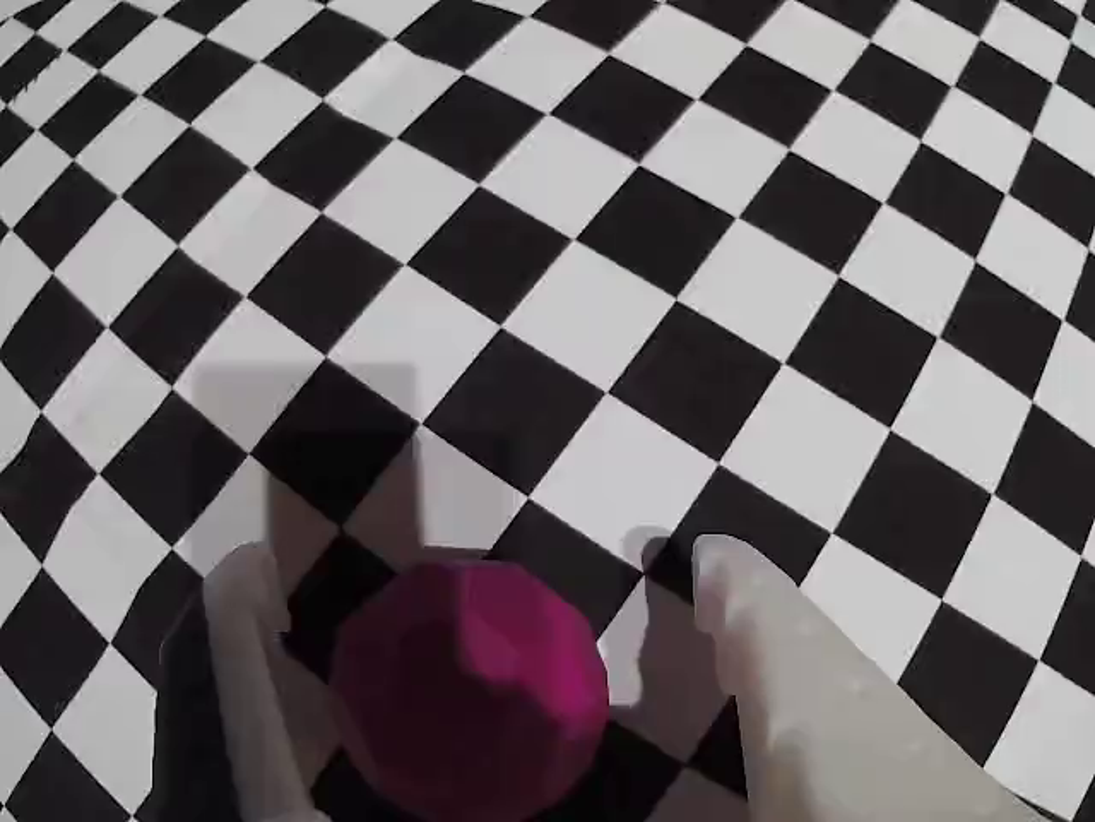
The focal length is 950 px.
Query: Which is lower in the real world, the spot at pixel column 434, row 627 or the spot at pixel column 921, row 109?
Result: the spot at pixel column 921, row 109
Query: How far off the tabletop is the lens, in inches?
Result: 5.1 inches
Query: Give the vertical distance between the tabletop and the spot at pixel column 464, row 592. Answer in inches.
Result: 1.2 inches
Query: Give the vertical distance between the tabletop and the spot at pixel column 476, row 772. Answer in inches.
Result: 1.1 inches
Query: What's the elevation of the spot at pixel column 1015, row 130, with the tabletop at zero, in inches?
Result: 0.0 inches
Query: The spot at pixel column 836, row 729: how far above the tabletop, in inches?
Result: 2.2 inches
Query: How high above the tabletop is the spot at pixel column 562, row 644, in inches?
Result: 1.0 inches
